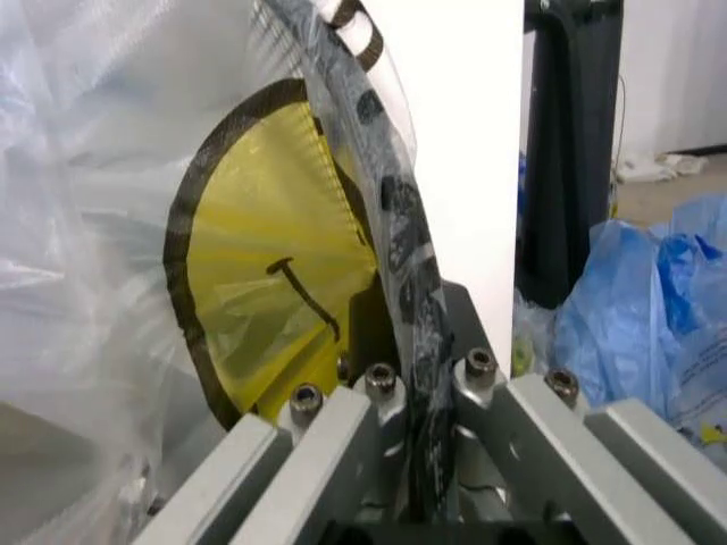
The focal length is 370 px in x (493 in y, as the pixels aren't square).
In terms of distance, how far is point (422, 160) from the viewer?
36.5 cm

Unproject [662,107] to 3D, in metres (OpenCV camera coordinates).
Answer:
(1.746, -0.719, 2.150)

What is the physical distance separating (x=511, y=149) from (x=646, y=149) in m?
2.51

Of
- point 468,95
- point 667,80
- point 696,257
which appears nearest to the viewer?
point 468,95

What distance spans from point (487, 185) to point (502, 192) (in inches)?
0.74

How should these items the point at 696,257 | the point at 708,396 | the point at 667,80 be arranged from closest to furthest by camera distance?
the point at 708,396
the point at 696,257
the point at 667,80

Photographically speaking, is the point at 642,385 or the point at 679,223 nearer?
the point at 642,385

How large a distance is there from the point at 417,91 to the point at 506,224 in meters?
0.14

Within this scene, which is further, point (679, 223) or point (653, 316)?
point (679, 223)

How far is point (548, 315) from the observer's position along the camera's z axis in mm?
649

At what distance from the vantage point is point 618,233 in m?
0.60

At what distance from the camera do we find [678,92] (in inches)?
83.22

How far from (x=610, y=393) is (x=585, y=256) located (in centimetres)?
20.9

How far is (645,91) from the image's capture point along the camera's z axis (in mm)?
2094

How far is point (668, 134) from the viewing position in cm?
223.3

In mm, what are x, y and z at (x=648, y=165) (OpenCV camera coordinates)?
(1746, -490, 2258)

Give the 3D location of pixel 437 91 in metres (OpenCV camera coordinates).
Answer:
(0.072, -0.129, 0.351)

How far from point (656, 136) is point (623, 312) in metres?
2.27

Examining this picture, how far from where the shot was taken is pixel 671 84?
209.5 cm

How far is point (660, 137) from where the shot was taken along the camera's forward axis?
224.4cm

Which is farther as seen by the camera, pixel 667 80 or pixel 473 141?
pixel 667 80

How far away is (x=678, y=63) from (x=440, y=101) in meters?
2.47

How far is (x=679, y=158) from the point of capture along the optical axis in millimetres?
2261
